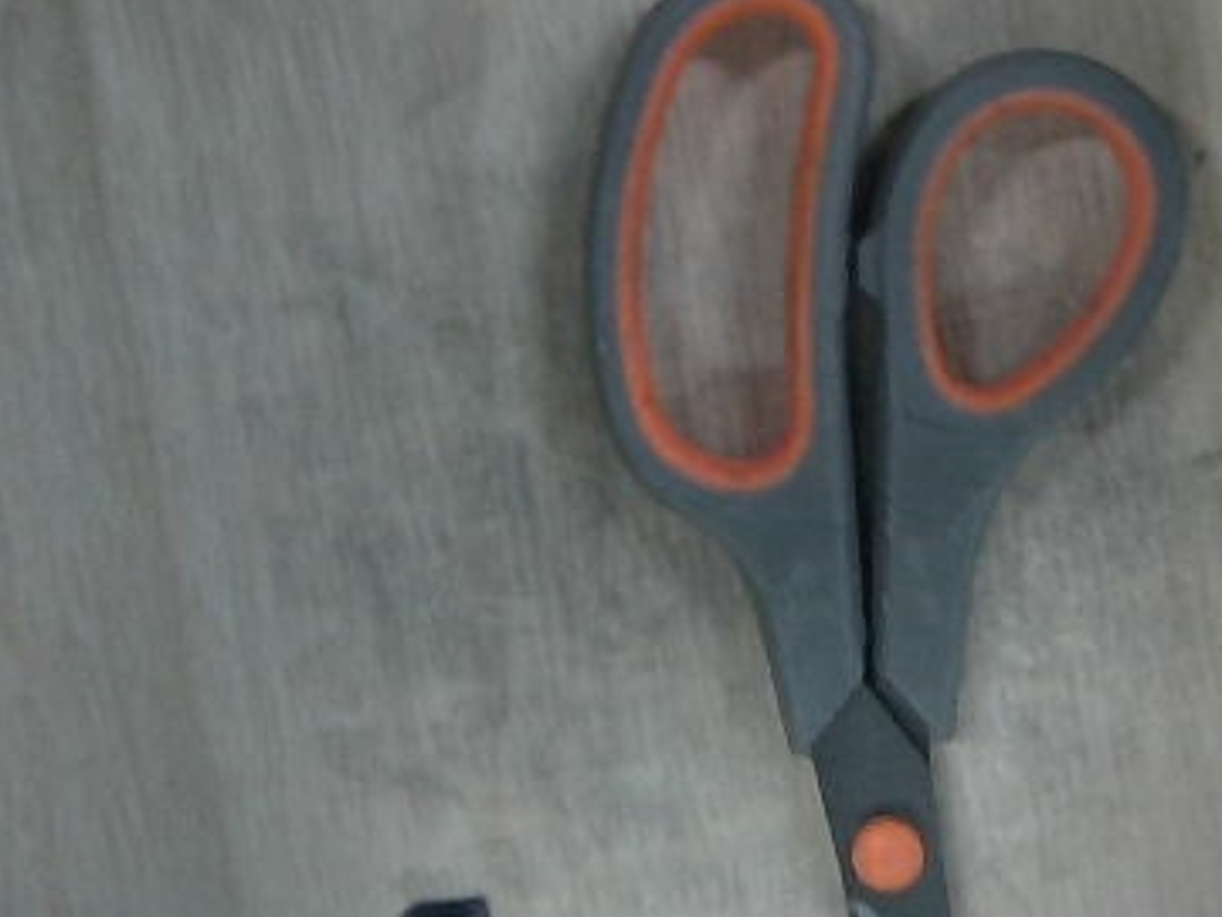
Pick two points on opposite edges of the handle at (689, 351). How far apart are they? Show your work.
Real span ≈ 3.2 cm
Opposite edges: (594, 350), (839, 353)
Span in the image = sqrt((839 - 594)^2 + (353 - 350)^2) = 245 px
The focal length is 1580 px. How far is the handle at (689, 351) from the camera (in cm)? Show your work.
Distance from the camera = focal length * real span / span in the image = 1580 * 3.2 / 245 = 20.6 cm
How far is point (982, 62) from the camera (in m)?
0.209
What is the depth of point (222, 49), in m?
0.205
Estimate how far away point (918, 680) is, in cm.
21.5
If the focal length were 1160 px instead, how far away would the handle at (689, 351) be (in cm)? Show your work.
Distance from the camera = focal length * real span / span in the image = 1160 * 3.2 / 245 = 15.2 cm
